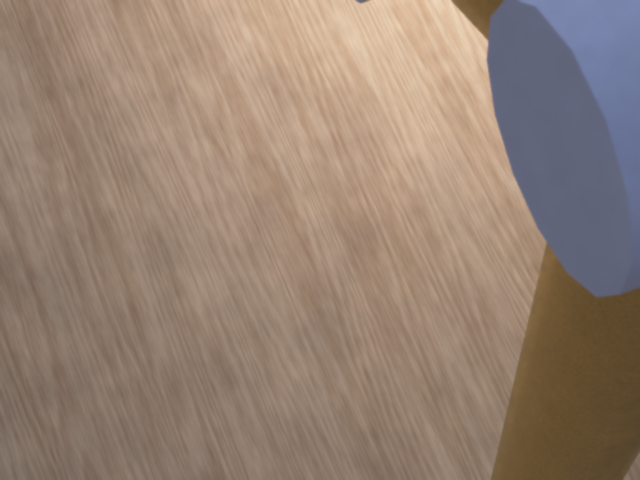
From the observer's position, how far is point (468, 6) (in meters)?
0.344

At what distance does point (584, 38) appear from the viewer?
9.98 inches

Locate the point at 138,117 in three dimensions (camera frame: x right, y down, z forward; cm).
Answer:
(-16.6, -11.2, 103.0)

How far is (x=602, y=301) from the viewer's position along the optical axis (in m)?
0.345

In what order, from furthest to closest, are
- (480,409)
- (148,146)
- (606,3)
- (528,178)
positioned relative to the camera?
(148,146), (480,409), (528,178), (606,3)

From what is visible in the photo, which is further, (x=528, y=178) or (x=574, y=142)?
(x=528, y=178)

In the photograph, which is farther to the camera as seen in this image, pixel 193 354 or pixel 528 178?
pixel 193 354

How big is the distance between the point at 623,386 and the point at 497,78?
139mm

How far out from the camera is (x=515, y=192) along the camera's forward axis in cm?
100.8

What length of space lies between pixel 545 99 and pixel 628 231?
0.042 meters

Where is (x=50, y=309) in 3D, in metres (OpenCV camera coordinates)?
(-0.233, 0.060, 0.975)

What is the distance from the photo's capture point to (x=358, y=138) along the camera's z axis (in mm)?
1024

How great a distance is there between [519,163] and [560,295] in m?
0.069

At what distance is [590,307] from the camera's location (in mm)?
353

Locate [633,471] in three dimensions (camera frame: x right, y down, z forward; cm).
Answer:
(25.9, 19.1, 93.3)

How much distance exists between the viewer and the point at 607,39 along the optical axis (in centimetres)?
25.2

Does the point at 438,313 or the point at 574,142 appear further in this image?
the point at 438,313

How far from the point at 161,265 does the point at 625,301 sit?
2.265 feet

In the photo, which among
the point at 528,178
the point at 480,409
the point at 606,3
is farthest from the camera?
the point at 480,409

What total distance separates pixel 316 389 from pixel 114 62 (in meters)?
0.359

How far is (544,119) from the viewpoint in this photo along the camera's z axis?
28.5cm

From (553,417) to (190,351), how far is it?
0.558 metres

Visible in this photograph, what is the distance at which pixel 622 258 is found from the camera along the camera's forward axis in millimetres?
266
